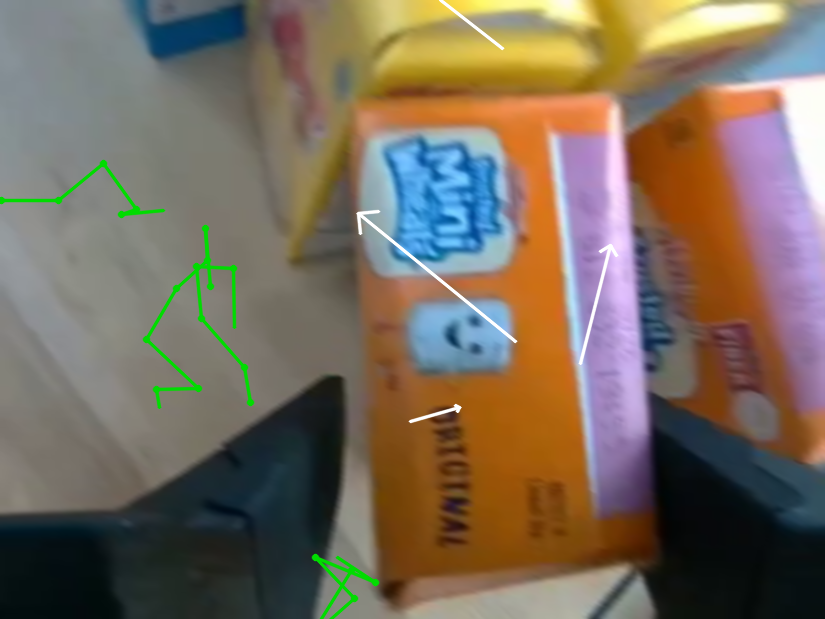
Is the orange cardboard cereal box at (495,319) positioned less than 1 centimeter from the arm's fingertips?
No
